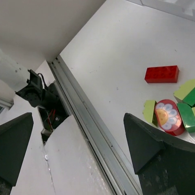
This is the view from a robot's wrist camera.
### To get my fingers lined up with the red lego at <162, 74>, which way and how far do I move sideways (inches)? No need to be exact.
right: 7 in

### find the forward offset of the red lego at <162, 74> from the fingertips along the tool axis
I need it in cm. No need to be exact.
17 cm

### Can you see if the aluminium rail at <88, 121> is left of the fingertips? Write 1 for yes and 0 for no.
0

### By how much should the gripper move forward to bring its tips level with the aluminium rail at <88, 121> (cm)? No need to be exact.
15 cm

